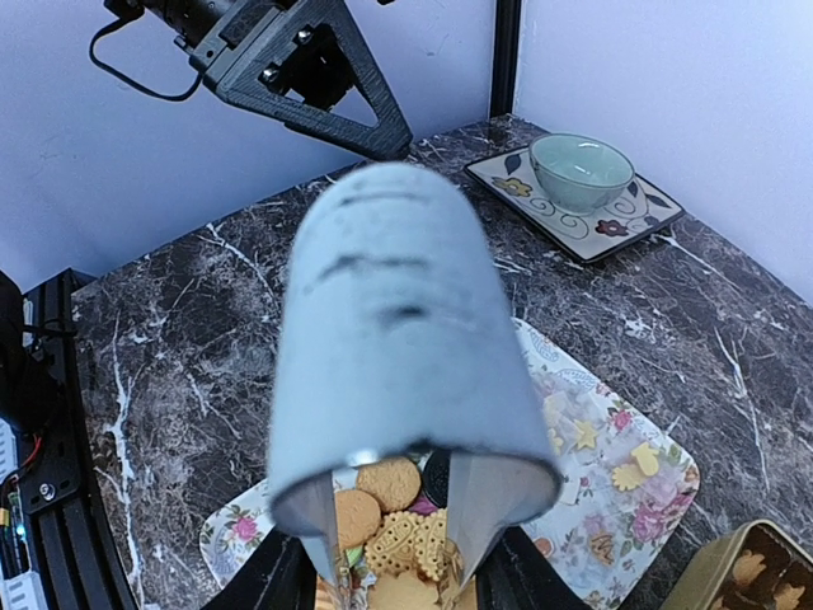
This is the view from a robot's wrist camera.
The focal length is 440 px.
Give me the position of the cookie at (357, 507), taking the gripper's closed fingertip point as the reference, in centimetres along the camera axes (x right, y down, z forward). [-2.3, 7.2, 15.5]
